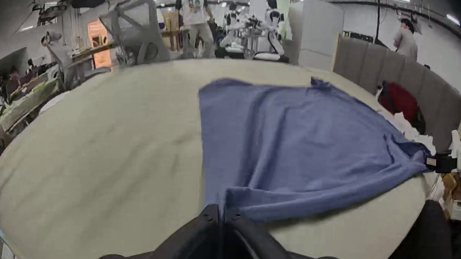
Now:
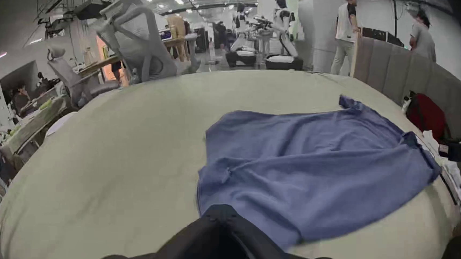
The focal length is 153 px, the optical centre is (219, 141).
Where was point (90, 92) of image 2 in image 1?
[84, 74]
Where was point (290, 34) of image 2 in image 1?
[279, 33]
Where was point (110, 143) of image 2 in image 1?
[114, 101]
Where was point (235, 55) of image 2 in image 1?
[224, 51]
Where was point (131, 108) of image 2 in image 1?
[131, 81]
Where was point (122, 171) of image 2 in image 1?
[128, 114]
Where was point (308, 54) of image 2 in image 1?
[294, 53]
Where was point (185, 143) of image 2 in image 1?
[181, 96]
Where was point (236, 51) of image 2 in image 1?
[225, 47]
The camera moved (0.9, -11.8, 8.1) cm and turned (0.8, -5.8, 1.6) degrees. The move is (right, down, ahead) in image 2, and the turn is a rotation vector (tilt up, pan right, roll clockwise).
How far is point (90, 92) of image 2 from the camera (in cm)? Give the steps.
Same point in image 1: (84, 74)
Lens distortion: too large to triangulate
Estimated depth: about 107.0 cm
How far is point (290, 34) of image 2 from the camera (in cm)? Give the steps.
Same point in image 1: (279, 33)
Lens distortion: too large to triangulate
Estimated depth: about 218.6 cm
